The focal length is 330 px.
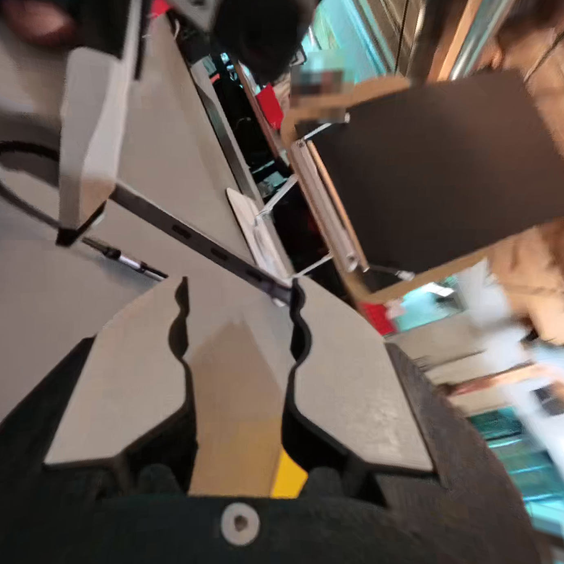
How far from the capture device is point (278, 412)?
14.58 inches

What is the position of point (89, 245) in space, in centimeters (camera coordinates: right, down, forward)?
(-12.9, -2.3, 20.4)

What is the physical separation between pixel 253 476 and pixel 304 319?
22.6 cm

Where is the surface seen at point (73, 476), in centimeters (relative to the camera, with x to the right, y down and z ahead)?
(-3.9, 3.6, 5.4)

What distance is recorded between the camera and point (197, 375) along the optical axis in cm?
25.6

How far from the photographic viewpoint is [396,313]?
7.691ft

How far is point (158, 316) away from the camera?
0.320 feet

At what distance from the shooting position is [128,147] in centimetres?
31.0

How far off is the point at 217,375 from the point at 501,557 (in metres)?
0.254

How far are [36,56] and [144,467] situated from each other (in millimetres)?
127

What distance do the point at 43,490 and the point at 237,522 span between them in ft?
0.114

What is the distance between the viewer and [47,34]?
9.9cm

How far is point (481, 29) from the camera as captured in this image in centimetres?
351.6

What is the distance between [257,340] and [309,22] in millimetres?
313

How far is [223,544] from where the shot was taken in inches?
1.79

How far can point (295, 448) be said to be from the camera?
0.075 metres

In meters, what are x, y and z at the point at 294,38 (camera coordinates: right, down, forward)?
(0.004, -0.124, 0.178)
